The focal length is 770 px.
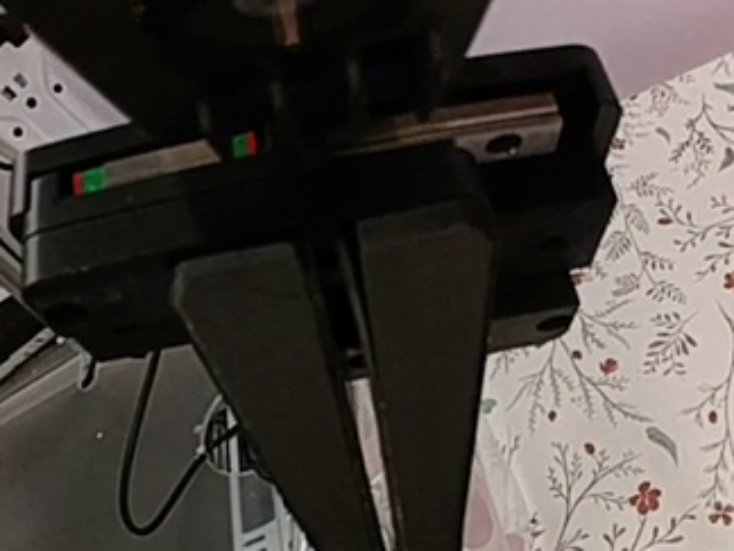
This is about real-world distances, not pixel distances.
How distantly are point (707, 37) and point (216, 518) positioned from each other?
615mm

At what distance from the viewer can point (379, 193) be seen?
10.9cm

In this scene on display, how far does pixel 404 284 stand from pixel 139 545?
54.2 cm

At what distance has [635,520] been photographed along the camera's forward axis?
1.320 ft

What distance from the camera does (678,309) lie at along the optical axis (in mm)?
481

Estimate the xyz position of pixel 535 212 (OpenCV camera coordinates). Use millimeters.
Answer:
(29, -11, 130)

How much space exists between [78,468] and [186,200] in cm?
63.6

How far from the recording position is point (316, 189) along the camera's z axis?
4.32 inches

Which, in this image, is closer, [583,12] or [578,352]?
[578,352]

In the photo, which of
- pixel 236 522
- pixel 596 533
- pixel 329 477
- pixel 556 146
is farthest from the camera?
pixel 236 522

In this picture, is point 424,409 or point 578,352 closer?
point 424,409

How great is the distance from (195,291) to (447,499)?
0.147 ft

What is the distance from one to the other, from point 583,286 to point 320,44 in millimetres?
494

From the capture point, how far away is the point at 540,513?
0.435 meters

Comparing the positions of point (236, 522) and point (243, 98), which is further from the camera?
point (236, 522)

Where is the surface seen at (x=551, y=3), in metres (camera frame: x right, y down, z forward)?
(0.158, -0.238, 0.632)

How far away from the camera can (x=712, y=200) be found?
0.526 meters

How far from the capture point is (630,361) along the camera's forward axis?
47.2cm

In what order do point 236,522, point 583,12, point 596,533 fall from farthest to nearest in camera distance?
point 583,12 > point 236,522 > point 596,533

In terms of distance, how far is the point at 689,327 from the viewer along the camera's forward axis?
46.7cm

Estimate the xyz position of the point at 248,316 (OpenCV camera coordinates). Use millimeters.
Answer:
(-16, 5, 104)

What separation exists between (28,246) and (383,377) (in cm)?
5.6

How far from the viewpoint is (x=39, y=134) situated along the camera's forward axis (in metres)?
0.407
